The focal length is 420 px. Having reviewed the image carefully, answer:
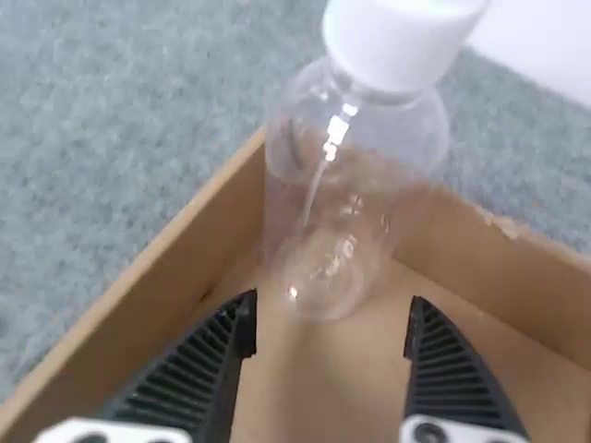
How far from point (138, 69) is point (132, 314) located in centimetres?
15.1

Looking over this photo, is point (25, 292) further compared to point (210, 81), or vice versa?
point (210, 81)

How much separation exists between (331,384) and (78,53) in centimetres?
21.2

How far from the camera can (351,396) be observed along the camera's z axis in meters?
0.16

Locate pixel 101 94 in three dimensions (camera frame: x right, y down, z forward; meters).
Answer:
(-0.104, -0.065, 0.212)

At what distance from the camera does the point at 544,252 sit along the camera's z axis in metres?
0.14

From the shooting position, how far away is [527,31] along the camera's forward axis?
0.23 m

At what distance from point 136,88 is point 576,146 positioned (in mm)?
239

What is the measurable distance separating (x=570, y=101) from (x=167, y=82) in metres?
0.23

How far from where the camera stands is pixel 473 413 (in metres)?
0.07

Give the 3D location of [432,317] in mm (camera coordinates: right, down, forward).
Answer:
(31, 23, 100)

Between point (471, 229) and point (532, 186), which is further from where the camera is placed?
point (532, 186)

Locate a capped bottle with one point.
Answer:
(356, 175)

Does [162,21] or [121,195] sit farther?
[162,21]

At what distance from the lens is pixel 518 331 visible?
17.4cm

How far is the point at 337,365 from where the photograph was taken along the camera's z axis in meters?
0.16

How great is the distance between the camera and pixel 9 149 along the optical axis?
19.1 centimetres

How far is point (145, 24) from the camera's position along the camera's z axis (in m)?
0.24
